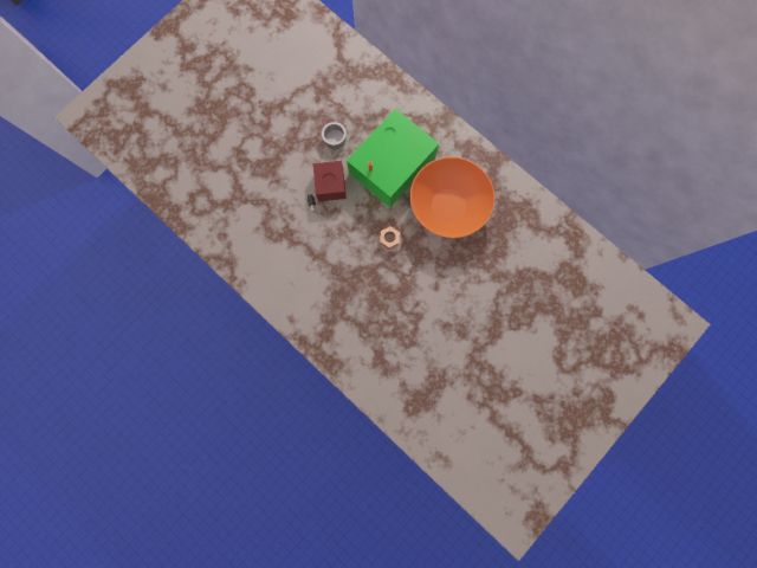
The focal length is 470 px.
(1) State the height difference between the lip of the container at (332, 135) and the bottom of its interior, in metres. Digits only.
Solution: 0.024
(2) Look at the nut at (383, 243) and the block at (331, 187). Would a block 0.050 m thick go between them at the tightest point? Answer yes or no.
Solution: Yes
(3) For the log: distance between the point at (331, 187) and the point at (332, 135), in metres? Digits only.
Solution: 0.139
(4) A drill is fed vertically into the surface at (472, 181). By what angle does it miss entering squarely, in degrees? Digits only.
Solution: 47
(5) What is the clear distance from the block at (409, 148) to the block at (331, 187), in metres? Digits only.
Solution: 0.010
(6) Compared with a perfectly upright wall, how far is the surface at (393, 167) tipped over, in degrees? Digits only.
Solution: 90
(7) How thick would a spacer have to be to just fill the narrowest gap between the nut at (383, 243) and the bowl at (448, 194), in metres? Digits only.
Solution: 0.049
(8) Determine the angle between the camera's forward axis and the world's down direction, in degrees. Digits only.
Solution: 9
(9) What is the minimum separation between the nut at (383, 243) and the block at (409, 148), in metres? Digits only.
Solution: 0.046
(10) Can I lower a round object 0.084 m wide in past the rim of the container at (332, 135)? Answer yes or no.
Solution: No
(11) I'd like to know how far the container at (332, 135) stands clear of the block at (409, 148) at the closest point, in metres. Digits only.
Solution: 0.049
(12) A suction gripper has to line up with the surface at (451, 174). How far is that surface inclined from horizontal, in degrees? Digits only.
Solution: 45
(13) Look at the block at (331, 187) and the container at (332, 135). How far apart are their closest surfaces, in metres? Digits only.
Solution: 0.044
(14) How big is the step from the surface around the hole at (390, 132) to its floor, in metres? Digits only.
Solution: 0.004
